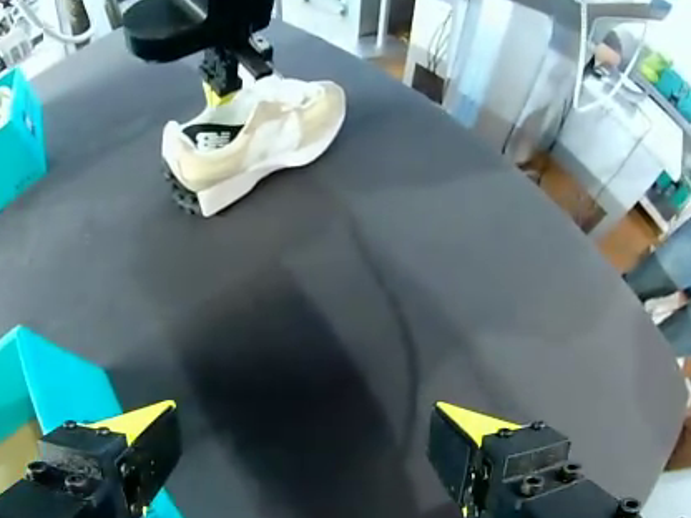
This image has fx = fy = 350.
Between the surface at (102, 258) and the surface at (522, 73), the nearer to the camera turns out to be the surface at (102, 258).
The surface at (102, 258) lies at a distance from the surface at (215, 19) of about 33.4 centimetres.
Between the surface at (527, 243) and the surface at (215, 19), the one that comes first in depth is the surface at (215, 19).
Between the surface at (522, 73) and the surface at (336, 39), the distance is 188.2 centimetres.
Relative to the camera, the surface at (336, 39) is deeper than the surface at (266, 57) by 187.8 centimetres.
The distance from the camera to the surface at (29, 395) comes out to 22.8 centimetres.
